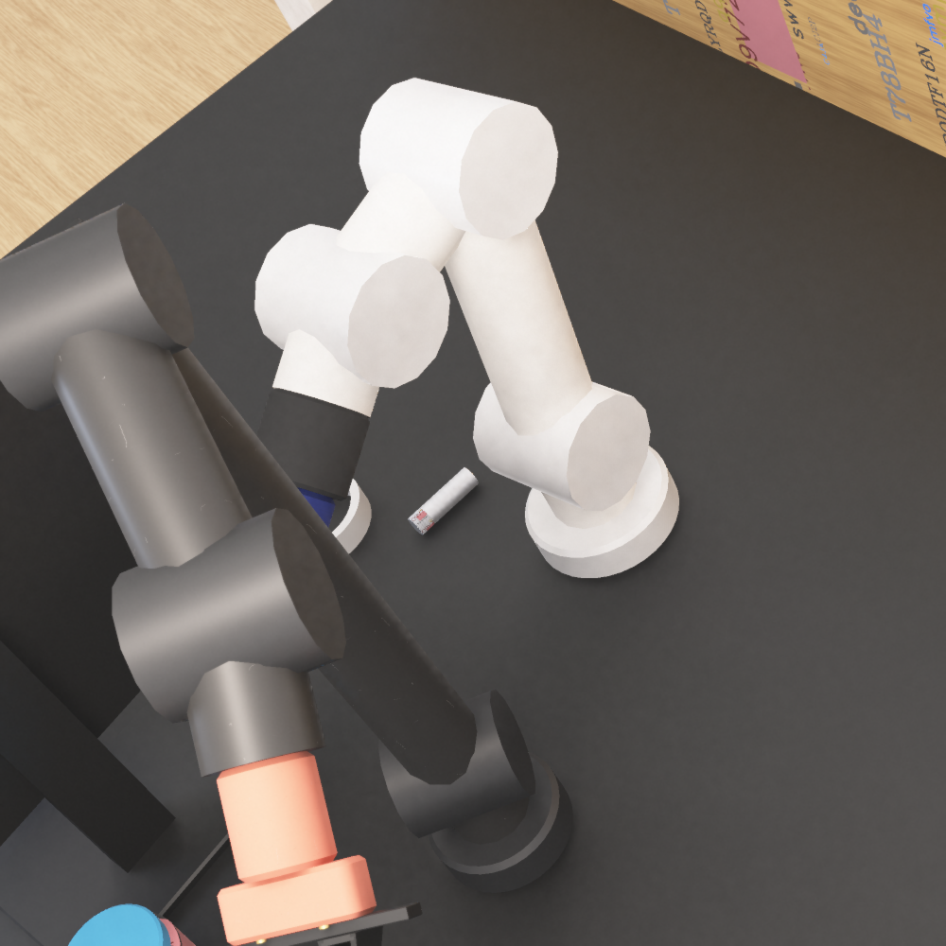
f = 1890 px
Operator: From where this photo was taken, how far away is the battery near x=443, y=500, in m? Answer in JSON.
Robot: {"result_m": 1.58}
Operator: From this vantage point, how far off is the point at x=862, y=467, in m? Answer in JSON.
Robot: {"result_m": 1.44}
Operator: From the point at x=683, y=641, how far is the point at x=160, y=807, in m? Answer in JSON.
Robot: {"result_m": 0.42}
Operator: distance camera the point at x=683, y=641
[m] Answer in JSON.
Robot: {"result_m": 1.40}
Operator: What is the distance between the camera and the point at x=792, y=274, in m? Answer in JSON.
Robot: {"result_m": 1.61}
